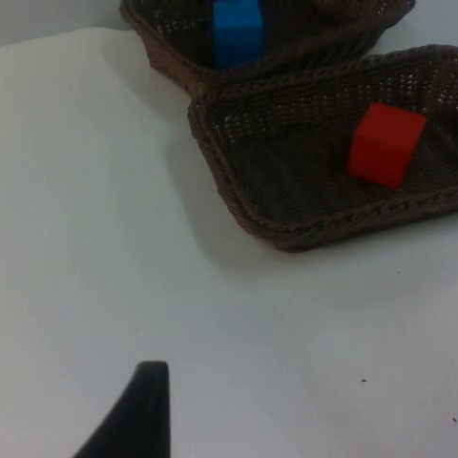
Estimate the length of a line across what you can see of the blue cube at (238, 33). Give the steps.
Physical span ~ 5.2 cm
Edges: (214, 34), (264, 32)
Span in the image = sqrt((264 - 214)**2 + (34 - 32)**2) = 50 px
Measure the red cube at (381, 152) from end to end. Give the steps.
Physical span ~ 6.8 cm
Edges: (372, 182), (397, 107)
Span in the image = sqrt((397 - 372)**2 + (182 - 107)**2) = 79 px
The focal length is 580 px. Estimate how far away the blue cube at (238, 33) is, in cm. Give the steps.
Distance from the camera = focal length * physical span / span in the image = 580 * 5.2 / 50 = 60.3 cm
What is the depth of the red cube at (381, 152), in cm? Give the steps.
Distance from the camera = focal length * physical span / span in the image = 580 * 6.8 / 79 = 49.9 cm
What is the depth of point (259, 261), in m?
0.502
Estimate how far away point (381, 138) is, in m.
0.506
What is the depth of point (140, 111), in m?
0.639
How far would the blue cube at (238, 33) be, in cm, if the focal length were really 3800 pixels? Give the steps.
Distance from the camera = focal length * physical span / span in the image = 3800 * 5.2 / 50 = 395.2 cm
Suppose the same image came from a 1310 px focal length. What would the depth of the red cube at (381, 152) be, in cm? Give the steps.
Distance from the camera = focal length * physical span / span in the image = 1310 * 6.8 / 79 = 112.8 cm
